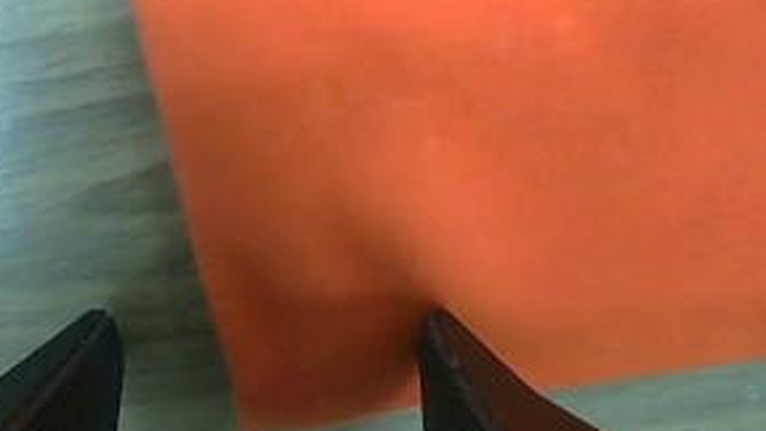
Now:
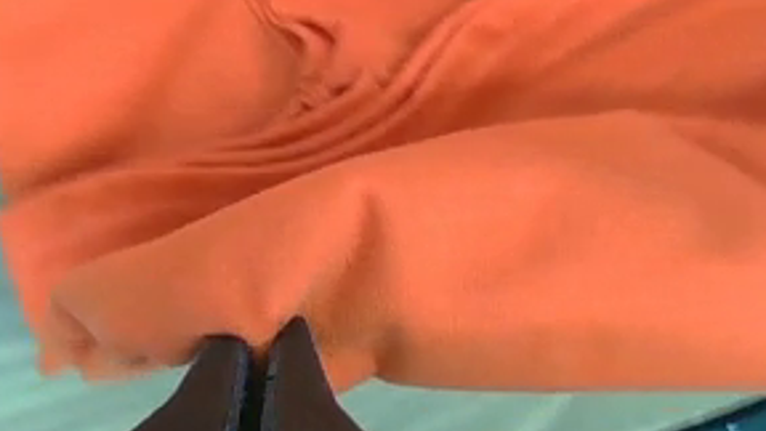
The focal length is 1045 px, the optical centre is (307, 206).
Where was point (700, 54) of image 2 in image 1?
out of view
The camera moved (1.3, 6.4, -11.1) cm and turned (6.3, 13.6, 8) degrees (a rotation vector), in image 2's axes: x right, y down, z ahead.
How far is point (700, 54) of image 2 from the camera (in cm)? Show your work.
In image 1: out of view, so can't triangulate
Depth ≈ 22.2 cm
